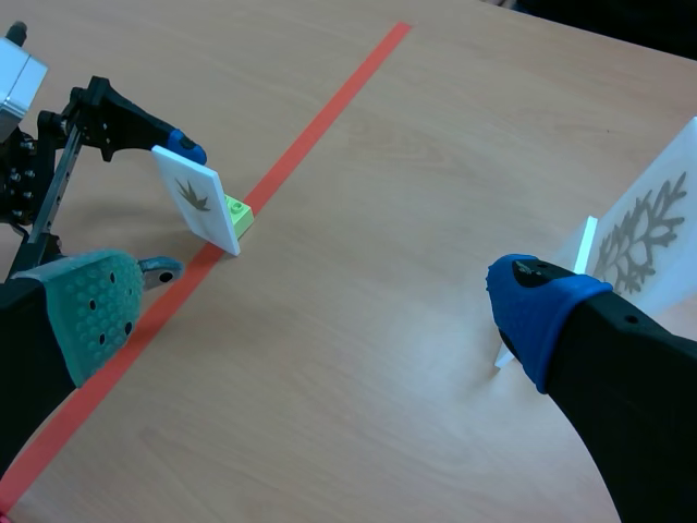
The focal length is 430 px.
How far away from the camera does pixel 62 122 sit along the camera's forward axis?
278 mm

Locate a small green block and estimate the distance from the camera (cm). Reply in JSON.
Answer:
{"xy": [241, 216], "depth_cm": 36.2}

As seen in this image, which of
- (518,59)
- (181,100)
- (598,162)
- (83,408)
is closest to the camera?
(83,408)

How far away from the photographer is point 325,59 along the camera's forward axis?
0.497 metres

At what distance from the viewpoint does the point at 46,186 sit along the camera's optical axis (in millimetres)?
266

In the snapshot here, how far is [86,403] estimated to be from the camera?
0.302 meters

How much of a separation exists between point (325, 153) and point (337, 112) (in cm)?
5.9

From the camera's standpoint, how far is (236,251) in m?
0.360

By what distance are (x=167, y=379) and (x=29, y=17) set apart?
53.7 centimetres

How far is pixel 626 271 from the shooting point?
0.262 meters

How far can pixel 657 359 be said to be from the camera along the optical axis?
0.207 feet

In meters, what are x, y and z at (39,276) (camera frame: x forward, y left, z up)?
(0.081, 0.060, -0.003)

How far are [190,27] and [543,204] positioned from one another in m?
0.471

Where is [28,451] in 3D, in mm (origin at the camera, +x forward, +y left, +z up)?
(286, 222, -131)

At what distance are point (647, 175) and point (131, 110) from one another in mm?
348

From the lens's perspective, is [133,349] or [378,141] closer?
[133,349]

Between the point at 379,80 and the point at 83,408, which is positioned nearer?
the point at 83,408

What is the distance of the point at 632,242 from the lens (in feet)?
0.868
